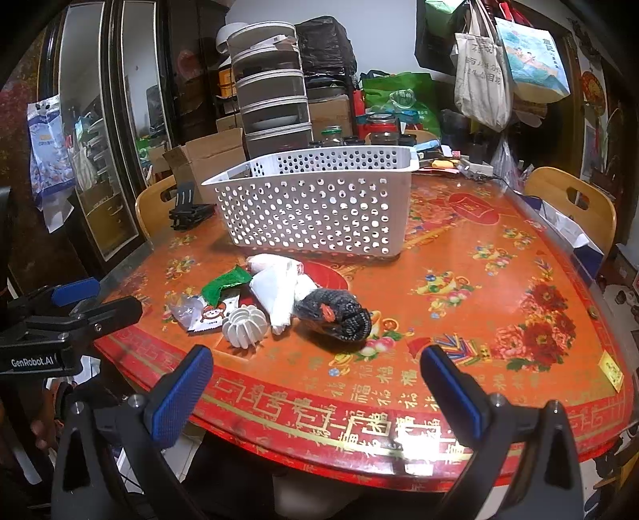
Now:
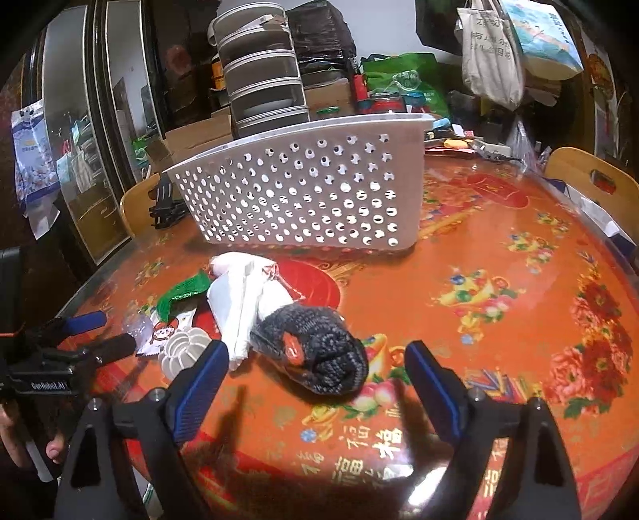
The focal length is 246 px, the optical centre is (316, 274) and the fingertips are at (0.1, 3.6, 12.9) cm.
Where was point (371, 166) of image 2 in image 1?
[373, 199]
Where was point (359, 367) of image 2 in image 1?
[367, 322]
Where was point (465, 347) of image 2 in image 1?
[433, 320]
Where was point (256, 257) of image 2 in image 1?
[287, 258]
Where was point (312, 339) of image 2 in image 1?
[339, 306]
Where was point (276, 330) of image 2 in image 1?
[315, 303]
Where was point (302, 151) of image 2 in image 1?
[325, 185]
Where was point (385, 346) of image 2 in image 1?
[379, 318]
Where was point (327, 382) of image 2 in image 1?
[348, 332]
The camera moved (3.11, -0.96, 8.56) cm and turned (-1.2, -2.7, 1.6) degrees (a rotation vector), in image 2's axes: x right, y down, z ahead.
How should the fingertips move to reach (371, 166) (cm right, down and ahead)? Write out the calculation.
Same point in image 1: (373, 199)
Lens distortion: too large to triangulate
Estimated depth ≈ 17.1 cm
Right of the camera ≈ 4.1 cm
Down from the camera ≈ -8.2 cm
Offset = (right, down, depth) - fingertips = (4.1, -8.2, 17.1) - (0.1, 3.6, 12.9) = (4.0, -11.8, 4.2) cm
Is that point where the fingertips would close? no
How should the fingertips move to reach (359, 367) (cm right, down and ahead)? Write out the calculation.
Same point in image 1: (367, 322)
Lens distortion: small
Corrected for the turn = (367, 322) rotated by (1.2, 2.7, -1.6) degrees = (380, 316)
Shift in y = 316 - 367 = -51 px
Pixels from centre = 316 - 274 = 42 px
Depth = (focal length × move down - pixels from centre × move ahead) / shift = (246 × (-0.96) - 42 × 8.56) / (-51) = (-236.16 - 359.52) / (-51) = -595.68 / (-51) = 11.7 cm
Right of the camera ≈ 2.2 cm
Down from the camera ≈ 4.7 cm
Offset = (right, down, depth) - fingertips = (2.2, 4.7, 11.7) - (0.1, 3.6, 12.9) = (2.1, 1.1, -1.2) cm
Is that point where the fingertips would close? maybe
